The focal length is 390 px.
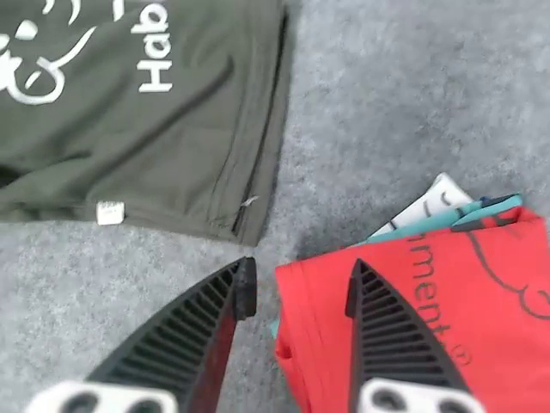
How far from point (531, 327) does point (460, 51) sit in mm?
180

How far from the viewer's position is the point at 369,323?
0.099 meters

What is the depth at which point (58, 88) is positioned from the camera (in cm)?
23.6

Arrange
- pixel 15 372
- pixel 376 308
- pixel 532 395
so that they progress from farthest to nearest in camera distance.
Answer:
pixel 15 372 → pixel 532 395 → pixel 376 308

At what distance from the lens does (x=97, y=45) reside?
23.7cm

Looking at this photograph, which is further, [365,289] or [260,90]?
[260,90]

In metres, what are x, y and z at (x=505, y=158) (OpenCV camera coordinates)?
(0.157, -0.034, 0.275)

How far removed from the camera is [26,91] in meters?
0.234

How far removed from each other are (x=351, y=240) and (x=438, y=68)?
0.131m

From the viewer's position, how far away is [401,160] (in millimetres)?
267

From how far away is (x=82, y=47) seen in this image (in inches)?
9.29

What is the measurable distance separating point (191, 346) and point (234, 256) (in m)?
0.171

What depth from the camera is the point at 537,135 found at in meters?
0.276

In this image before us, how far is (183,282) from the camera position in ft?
0.850

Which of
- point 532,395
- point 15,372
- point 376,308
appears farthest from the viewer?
point 15,372

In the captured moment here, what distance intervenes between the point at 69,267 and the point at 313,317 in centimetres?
15.9

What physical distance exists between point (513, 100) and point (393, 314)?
0.238 m

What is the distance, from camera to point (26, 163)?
0.238 meters

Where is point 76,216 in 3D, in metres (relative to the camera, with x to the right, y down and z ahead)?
(-0.130, 0.006, 0.245)

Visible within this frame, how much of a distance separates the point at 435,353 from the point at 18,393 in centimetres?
28.3

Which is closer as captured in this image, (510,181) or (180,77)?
(180,77)

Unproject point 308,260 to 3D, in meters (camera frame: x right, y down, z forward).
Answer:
(0.014, 0.031, 0.223)
